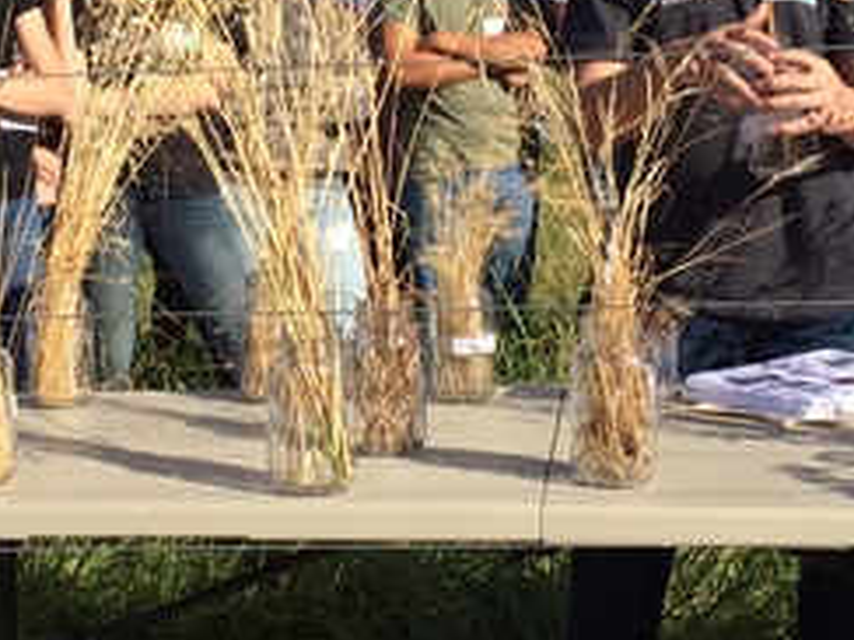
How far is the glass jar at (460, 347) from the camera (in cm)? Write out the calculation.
Opposite edges: (464, 292), (464, 403)
Real size ≈ 19.1 cm
Apparent size = 403 - 292 = 111 px
Focal length ≈ 1680 px
Depth = focal length × real size / apparent size = 1680 × 19.1 / 111 = 289.1 cm
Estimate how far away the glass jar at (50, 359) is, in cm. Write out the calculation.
Opposite edges: (41, 293), (41, 407)
Real size ≈ 19.6 cm
Apparent size = 407 - 293 = 114 px
Depth = focal length × real size / apparent size = 1680 × 19.6 / 114 = 288.8 cm
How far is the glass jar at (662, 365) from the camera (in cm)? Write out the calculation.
Opposite edges: (657, 308), (659, 411)
Real size ≈ 14.7 cm
Apparent size = √((659 - 657)² + (411 - 308)²) = 103 px
Depth = focal length × real size / apparent size = 1680 × 14.7 / 103 = 239.8 cm
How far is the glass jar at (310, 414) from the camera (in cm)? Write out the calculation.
Opposite edges: (310, 313), (310, 495)
Real size ≈ 24.9 cm
Apparent size = 495 - 313 = 182 px
Depth = focal length × real size / apparent size = 1680 × 24.9 / 182 = 229.8 cm
